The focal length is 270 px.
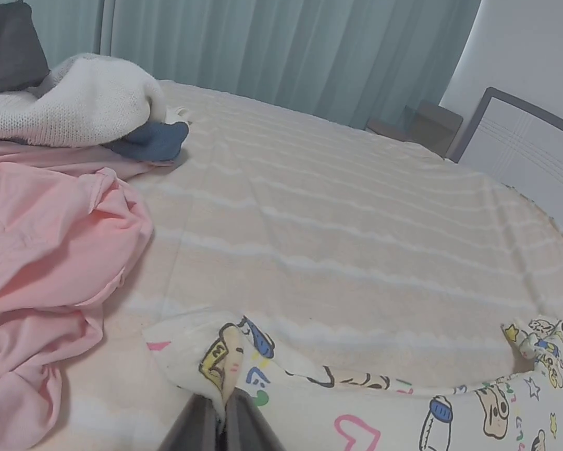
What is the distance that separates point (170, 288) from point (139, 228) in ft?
0.157

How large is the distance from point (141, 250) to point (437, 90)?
6.009 ft

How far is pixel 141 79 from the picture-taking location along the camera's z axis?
0.223 meters

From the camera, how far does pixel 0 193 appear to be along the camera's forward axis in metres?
0.110

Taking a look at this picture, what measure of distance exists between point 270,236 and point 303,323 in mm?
100

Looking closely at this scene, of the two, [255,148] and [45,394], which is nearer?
[45,394]

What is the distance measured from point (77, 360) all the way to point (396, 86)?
174.1 cm

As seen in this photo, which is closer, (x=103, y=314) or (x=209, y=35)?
(x=103, y=314)

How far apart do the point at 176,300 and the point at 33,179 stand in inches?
5.10

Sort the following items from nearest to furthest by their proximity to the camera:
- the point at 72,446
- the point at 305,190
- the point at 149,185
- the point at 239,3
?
the point at 72,446 → the point at 149,185 → the point at 305,190 → the point at 239,3

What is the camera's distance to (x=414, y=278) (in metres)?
0.304

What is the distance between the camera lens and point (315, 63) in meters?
1.201

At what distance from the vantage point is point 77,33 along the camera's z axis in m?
0.825

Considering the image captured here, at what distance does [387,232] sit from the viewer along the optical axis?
1.231 feet

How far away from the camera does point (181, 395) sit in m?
0.119

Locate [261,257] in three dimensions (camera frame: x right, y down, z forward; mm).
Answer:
(-17, 28, 237)

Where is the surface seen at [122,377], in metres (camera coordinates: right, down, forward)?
(-0.082, 0.082, 0.113)

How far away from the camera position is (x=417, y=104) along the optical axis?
1509mm

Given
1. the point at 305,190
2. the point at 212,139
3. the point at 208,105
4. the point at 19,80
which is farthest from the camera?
the point at 208,105

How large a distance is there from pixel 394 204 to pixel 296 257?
12.10 inches

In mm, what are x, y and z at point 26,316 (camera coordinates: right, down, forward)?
(-121, 43, 88)

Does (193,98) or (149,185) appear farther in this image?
(193,98)

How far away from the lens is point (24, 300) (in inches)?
3.36
